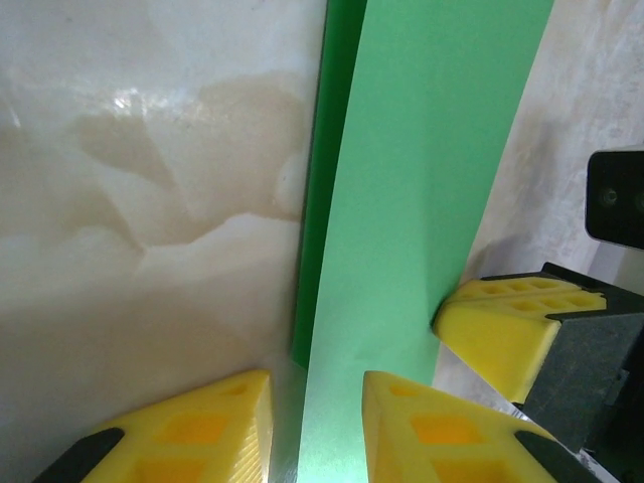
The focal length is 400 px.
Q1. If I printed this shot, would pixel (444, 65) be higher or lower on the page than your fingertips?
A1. higher

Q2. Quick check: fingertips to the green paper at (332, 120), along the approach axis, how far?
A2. about 13 mm

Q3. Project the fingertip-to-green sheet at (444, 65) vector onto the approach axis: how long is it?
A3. about 37 mm

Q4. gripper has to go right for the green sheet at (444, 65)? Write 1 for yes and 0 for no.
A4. 1

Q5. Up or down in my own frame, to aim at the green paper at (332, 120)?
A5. up

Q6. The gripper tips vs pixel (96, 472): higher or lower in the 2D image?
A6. higher

